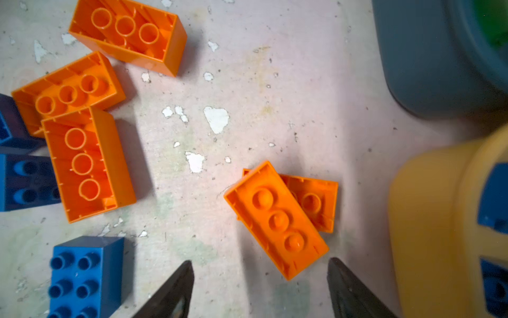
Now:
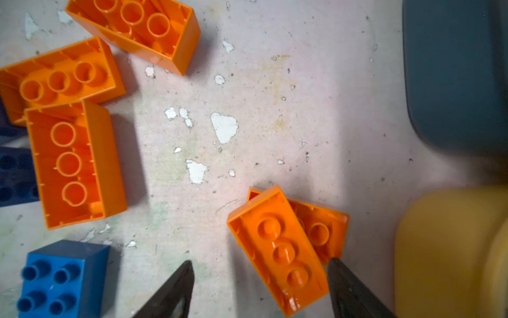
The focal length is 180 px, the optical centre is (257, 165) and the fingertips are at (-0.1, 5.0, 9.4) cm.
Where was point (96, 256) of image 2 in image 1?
[112, 247]
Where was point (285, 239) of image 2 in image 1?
[278, 209]
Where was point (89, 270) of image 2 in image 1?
[108, 258]
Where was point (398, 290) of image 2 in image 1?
[394, 249]
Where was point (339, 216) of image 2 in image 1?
[328, 185]
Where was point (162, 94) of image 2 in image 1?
[159, 96]
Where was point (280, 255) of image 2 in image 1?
[276, 224]
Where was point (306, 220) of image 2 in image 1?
[299, 193]
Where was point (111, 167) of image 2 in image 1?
[119, 164]
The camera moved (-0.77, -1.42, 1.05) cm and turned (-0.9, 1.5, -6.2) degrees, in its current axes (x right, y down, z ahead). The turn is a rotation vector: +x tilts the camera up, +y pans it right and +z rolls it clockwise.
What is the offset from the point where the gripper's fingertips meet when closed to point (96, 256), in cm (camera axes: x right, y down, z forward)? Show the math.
Match in image 1: (112, 247)
Lens distortion: small
With the camera's turn undone = (112, 247) rotated by (0.9, -1.5, 6.2) degrees = (97, 229)
Shift in y = 229 - 256 = -27 px
Pixels from centre = 229 - 165 = 64 px
Depth = (focal length * move down - pixels from centre * move ahead) / shift = (180 * (-1.42) - 64 * 1.05) / (-27) = (-255.6 - 67.2) / (-27) = -322.8 / (-27) = 12.0 cm
Right of the camera: about -10.9 cm
Down from the camera: about 5.7 cm
Offset = (right, down, depth) - fingertips = (-10.9, 5.7, 12.0) - (-0.1, 5.0, 9.4) = (-10.8, 0.7, 2.6) cm
If I closed now, would that point be between the fingertips? no
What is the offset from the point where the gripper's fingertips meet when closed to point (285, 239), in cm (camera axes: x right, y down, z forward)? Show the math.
Match in image 1: (278, 209)
Lens distortion: small
With the camera's turn undone = (278, 209) rotated by (0.9, -1.5, 6.2) degrees = (268, 208)
Shift in y = 208 - 239 = -31 px
Pixels from centre = 208 - 165 = 43 px
Depth = (focal length * move down - pixels from centre * move ahead) / shift = (180 * (-1.42) - 43 * 1.05) / (-31) = (-255.6 - 45.15) / (-31) = -300.75 / (-31) = 9.7 cm
Right of the camera: about 1.5 cm
Down from the camera: about 3.8 cm
Offset = (right, down, depth) - fingertips = (1.5, 3.8, 9.7) - (-0.1, 5.0, 9.4) = (1.6, -1.2, 0.3) cm
If I closed now, would that point be between the fingertips? maybe
